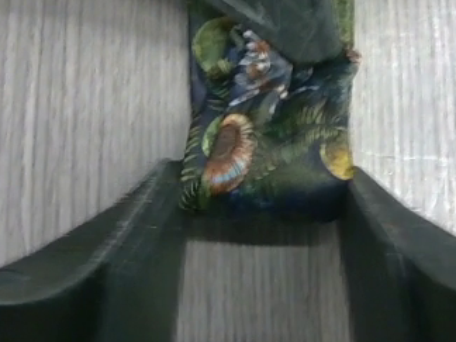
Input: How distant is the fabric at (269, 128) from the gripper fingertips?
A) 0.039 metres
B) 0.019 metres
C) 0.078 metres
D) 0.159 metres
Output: B) 0.019 metres
